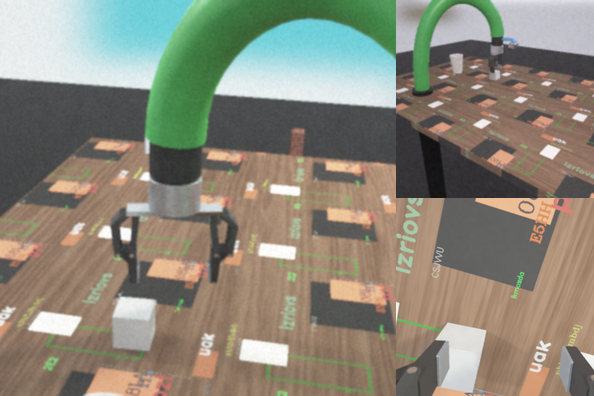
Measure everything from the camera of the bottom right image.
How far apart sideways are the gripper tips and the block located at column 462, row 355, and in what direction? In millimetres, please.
Best guess: 36mm left.
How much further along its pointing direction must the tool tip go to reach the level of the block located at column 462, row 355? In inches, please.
0.8in forward.
